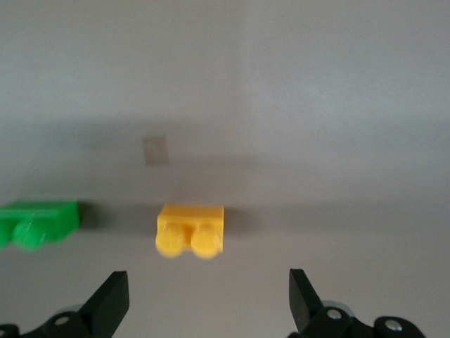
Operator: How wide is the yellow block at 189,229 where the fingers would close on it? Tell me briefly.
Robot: The yellow block at 189,229: about 6.3 centimeters.
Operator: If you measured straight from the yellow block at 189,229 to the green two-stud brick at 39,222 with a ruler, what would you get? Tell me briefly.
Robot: ~13.4 centimeters
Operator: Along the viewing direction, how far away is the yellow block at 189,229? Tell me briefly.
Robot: The camera is 26.1 centimeters from the yellow block at 189,229.
